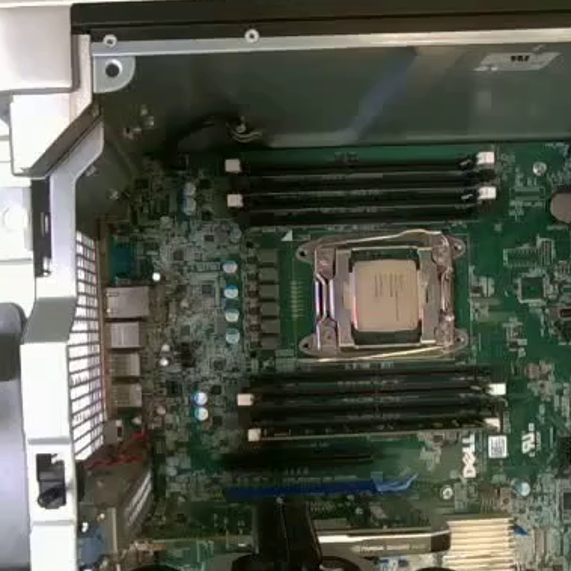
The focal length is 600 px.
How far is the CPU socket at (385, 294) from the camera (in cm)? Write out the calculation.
Actual size: about 8.2 cm
Endpoints: (315, 297), (452, 292)
Apparent size = sqrt((452 - 315)^2 + (297 - 292)^2) = 137 px
Distance = focal length * actual size / apparent size = 600 * 8.2 / 137 = 35.9 cm
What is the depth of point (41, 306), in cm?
22.2
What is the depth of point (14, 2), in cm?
37.6
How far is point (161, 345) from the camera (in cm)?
35.2
